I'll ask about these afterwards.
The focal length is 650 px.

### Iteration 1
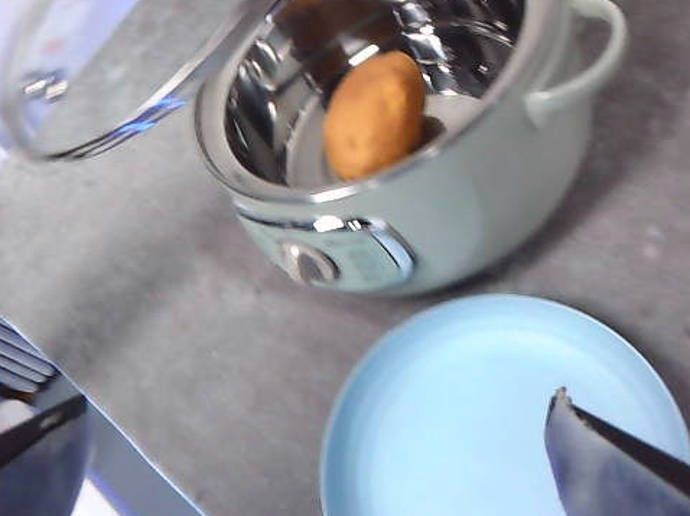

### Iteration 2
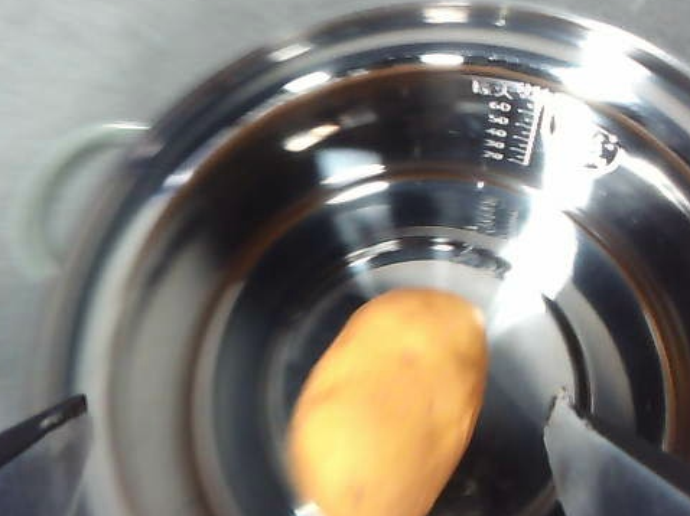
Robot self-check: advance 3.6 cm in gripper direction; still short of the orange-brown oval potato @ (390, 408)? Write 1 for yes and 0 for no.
1
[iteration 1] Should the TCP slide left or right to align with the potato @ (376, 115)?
right
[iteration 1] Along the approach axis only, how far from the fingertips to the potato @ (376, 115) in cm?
around 30.4 cm
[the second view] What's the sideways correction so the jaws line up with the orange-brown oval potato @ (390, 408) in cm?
2.2 cm right
